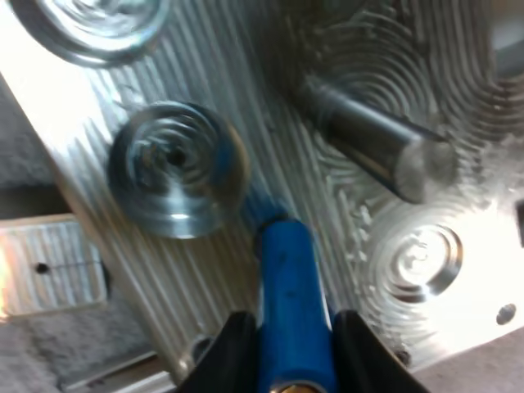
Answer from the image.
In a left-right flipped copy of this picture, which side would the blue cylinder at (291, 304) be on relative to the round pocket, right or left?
Left.
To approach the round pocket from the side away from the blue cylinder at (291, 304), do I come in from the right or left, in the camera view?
Left.
